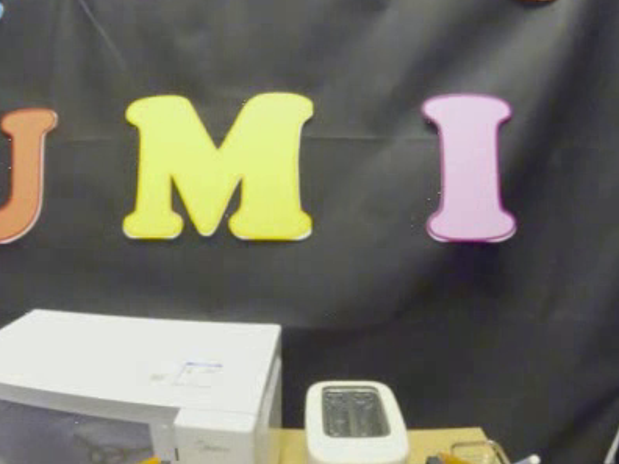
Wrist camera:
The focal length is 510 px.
camera range to the surface at (153, 242) (cm):
90.7
depth at the surface at (189, 236) (cm):
92.3
the surface at (202, 311) observed depth (cm):
92.9
d(the surface at (189, 236), the surface at (202, 311)) (cm):
16.5
depth to the surface at (488, 125) (cm):
86.1
depth at the surface at (519, 171) (cm):
86.4
the surface at (136, 155) distance to camera (cm):
89.0
estimated 3D distance, the surface at (519, 171) to the surface at (153, 242) (cm):
69.8
